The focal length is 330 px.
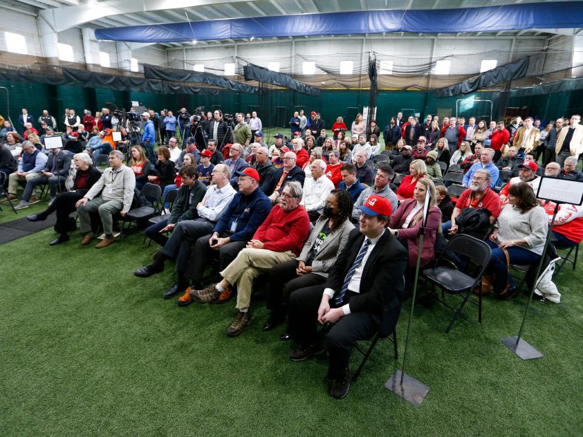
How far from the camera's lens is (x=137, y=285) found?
3776 millimetres

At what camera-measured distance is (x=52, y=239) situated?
4.90 m

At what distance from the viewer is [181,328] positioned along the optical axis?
10.1 ft

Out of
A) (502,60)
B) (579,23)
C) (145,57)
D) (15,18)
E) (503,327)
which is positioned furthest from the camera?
(145,57)

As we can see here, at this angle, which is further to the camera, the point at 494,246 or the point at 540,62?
the point at 540,62

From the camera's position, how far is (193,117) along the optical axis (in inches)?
449

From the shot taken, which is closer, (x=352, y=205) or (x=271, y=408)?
(x=271, y=408)

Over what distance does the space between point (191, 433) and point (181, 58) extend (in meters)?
29.7

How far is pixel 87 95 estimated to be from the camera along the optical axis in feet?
57.9

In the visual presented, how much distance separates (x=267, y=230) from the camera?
3.40m

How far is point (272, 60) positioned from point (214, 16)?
667 centimetres

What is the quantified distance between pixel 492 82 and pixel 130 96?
19.2 meters

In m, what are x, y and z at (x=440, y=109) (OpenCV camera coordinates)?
(8.62, -6.33, 19.46)

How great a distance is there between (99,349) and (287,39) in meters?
24.2

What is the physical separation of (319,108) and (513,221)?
19.6m

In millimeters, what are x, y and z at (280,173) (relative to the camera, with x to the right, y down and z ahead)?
(-184, -738, 5372)

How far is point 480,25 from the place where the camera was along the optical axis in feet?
36.9

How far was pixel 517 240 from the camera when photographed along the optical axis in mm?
3483

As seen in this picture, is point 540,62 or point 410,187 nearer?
point 410,187

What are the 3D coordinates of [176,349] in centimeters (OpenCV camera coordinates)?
(-98, 112, 280)

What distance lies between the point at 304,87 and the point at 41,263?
609 inches

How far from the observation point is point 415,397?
94.3 inches

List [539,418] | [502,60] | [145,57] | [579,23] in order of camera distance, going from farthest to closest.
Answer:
[145,57] > [502,60] > [579,23] > [539,418]
